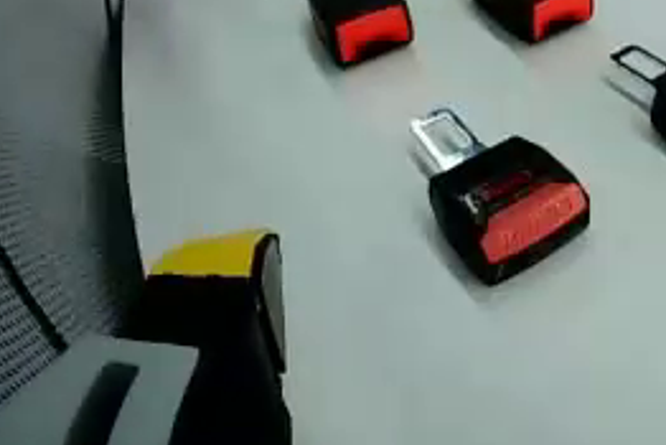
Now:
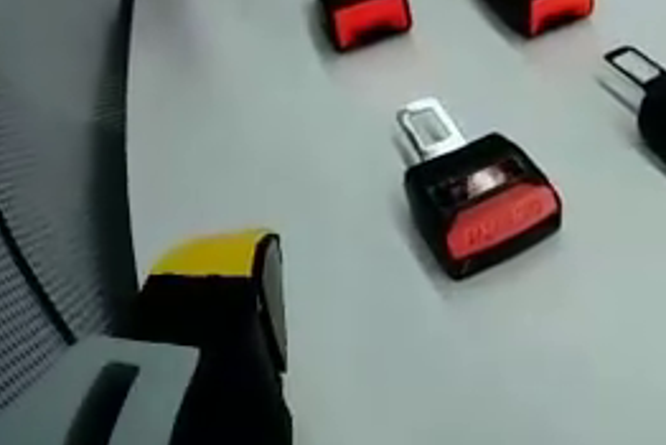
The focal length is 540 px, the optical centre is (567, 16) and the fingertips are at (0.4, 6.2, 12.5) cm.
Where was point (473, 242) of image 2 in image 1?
[507, 246]
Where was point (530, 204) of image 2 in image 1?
[560, 204]
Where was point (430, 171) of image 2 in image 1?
[456, 178]
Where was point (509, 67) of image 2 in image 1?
[514, 73]
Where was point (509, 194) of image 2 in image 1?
[539, 195]
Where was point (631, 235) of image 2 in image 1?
[656, 230]
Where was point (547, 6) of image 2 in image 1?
[549, 11]
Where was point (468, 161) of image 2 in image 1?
[495, 165]
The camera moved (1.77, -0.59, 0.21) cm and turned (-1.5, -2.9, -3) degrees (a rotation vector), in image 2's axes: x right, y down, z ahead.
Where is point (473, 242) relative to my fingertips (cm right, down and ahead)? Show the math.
Same point in image 1: (507, 246)
Lens distortion: large, but it has little effect on this depth
Corrected for the turn = (507, 246) rotated by (1.5, 2.9, 3) degrees = (524, 226)
Shift in x = 524 - 473 = 51 px
Pixels from centre = 524 - 567 = -43 px
Depth = (focal length * move right - pixels from centre * move ahead) / shift = (540 * 1.77 - (-43) * 0.21) / 51 = (955.8 - (-9.03)) / 51 = 964.83 / 51 = 18.9 cm
Right of the camera: about -3.6 cm
Down from the camera: about 8.5 cm
From the fingertips = (right, down, depth) - fingertips = (-3.6, 8.5, 18.9) - (0.4, 6.2, 12.5) = (-4.0, 2.3, 6.4) cm
Would the fingertips close on that exact spot? no
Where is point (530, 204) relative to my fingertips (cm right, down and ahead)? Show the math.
Same point in image 1: (560, 204)
Lens distortion: small
Corrected for the turn = (560, 204) rotated by (1.5, 2.9, 3) degrees = (578, 188)
Shift in x = 578 - 530 = 48 px
Pixels from centre = 578 - 567 = 11 px
Depth = (focal length * move right - pixels from centre * move ahead) / shift = (540 * 1.77 - 11 * 0.21) / 48 = (955.8 - 2.31) / 48 = 953.49 / 48 = 19.9 cm
Right of the camera: about -1.5 cm
Down from the camera: about 7.3 cm
From the fingertips = (right, down, depth) - fingertips = (-1.5, 7.3, 19.9) - (0.4, 6.2, 12.5) = (-1.9, 1.1, 7.4) cm
Would the fingertips close on that exact spot? no
